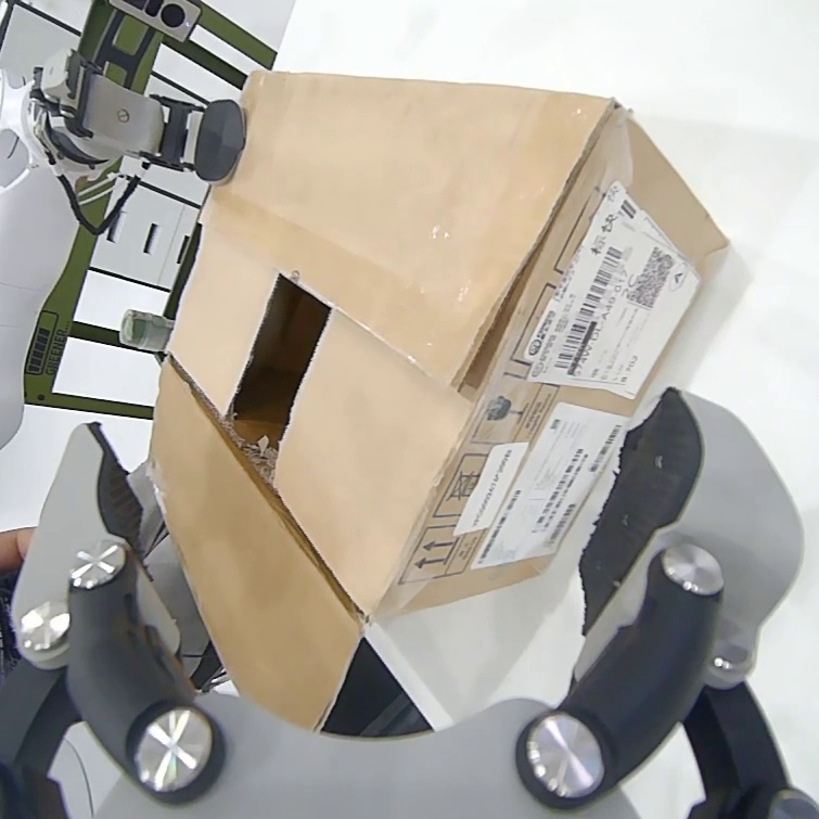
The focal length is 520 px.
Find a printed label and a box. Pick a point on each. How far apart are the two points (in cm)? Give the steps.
Printed label: pixel (627, 291), depth ≈ 23.5 cm
Box: pixel (438, 291), depth ≈ 22.1 cm
Offset across the image ≈ 9.0 cm
Depth offset = 23.5 − 22.1 = 1.4 cm
Distance = √(offset across the image² + depth offset²) = √(9.0² + 1.4²) = 9.1 cm
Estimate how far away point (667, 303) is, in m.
0.266
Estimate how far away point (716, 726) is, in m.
0.072
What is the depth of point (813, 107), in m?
0.258
